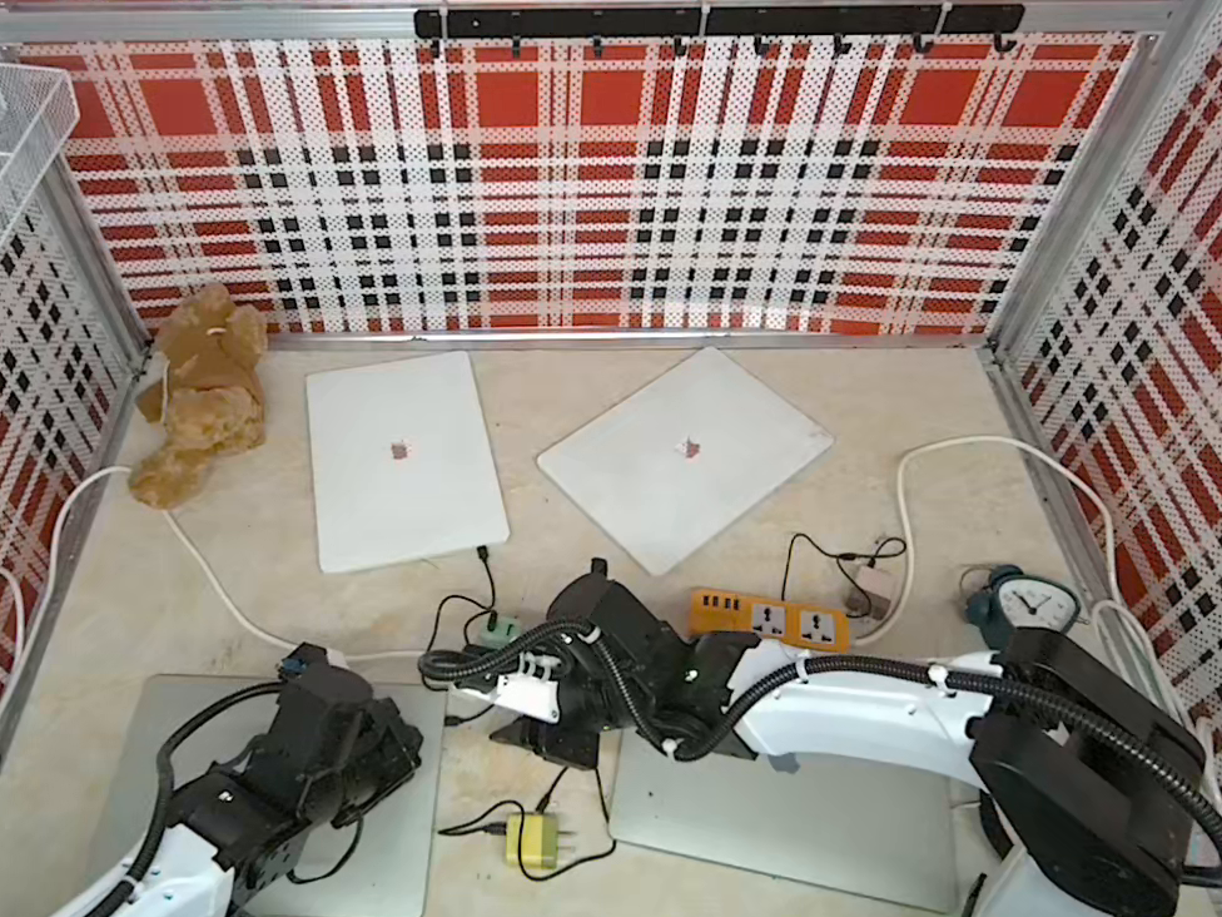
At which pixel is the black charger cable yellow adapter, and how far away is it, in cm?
(532, 841), 80.9 cm
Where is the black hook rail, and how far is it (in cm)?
(760, 25), 90.6 cm
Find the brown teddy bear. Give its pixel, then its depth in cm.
(208, 398), 97.1 cm
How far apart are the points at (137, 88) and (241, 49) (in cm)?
13.0
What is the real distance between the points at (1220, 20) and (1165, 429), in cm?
40.4
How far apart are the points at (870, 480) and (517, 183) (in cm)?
55.2
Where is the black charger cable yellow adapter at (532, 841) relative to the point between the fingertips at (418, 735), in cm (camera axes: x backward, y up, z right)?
5.5, -7.4, 10.7
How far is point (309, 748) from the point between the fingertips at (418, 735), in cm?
22.7
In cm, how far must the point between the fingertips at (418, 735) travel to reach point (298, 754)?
22.8
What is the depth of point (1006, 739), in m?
0.461
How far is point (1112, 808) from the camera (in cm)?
45.3
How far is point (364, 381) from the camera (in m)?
1.187
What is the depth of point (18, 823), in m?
0.847
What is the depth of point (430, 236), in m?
1.161
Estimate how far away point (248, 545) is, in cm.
105.2
